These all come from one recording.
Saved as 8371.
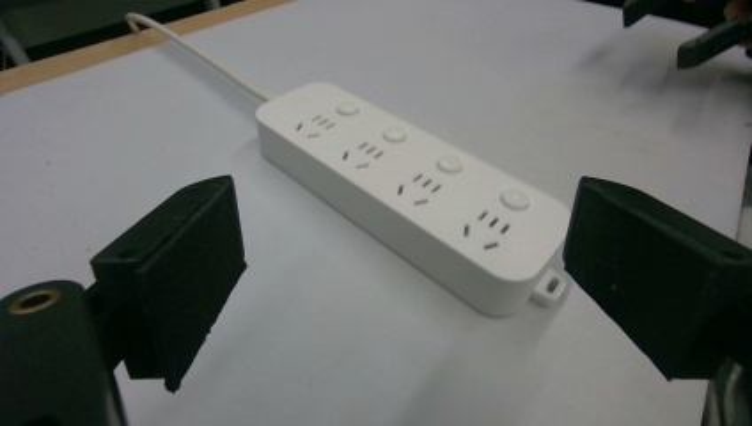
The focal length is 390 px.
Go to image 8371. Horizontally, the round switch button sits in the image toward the right.
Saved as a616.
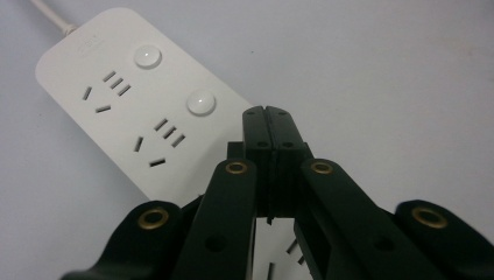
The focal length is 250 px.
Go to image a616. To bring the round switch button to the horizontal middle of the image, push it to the right.
